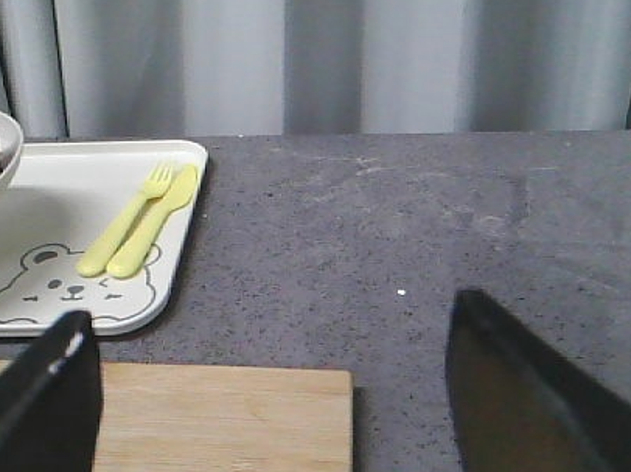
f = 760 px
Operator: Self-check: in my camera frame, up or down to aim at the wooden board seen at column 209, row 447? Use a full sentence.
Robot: From the wrist cam's viewpoint, getting the tool on the wooden board seen at column 209, row 447 means going down.
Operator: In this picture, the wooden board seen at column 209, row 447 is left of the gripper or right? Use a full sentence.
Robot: Measured against the claw, the wooden board seen at column 209, row 447 lies left.
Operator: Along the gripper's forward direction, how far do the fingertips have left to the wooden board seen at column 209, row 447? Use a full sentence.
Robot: The gripper's remaining advance to be level with the wooden board seen at column 209, row 447 is 0.207 metres.
